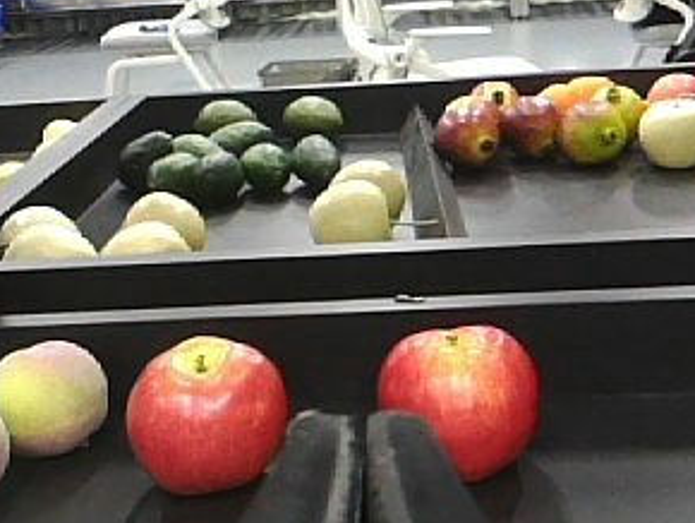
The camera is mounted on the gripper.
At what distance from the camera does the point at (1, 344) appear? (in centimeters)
roughly 85.0 cm
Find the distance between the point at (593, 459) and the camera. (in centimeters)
roughly 74.2 cm
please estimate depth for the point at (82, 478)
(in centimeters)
roughly 76.7 cm
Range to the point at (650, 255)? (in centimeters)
roughly 90.4 cm
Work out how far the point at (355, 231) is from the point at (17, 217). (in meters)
roughly 0.300 m
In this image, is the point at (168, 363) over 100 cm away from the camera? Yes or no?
no
